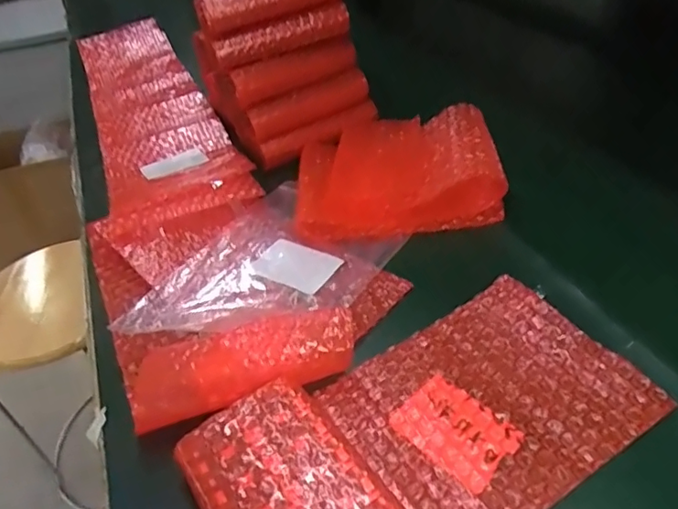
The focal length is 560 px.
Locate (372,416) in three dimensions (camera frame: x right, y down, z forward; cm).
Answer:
(2.2, 10.4, 36.0)

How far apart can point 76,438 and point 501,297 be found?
120.3cm

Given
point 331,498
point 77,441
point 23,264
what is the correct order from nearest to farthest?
point 331,498
point 23,264
point 77,441

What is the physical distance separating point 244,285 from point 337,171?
0.507 feet

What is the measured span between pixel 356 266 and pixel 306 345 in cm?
12.3

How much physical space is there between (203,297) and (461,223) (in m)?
0.232

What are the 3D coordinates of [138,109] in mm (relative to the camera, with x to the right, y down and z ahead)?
(-265, -191, 736)

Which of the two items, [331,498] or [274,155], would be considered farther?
[274,155]

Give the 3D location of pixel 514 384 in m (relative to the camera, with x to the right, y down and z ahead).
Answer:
(0.115, 0.085, 0.366)

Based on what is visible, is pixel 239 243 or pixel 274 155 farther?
pixel 274 155

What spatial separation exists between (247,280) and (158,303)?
0.073m

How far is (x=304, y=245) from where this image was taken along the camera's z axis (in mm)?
491

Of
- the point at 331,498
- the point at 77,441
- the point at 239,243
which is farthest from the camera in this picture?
the point at 77,441

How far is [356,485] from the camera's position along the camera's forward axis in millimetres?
299

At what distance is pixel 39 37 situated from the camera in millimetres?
1611

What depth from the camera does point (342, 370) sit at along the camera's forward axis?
0.379 metres

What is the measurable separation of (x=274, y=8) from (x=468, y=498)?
1.541ft

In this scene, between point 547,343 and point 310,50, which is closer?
point 547,343

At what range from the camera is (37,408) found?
1.299 meters

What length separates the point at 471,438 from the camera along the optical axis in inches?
13.31

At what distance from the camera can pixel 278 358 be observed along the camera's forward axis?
1.166 ft

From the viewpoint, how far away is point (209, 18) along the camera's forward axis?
0.535m

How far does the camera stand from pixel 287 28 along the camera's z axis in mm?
557
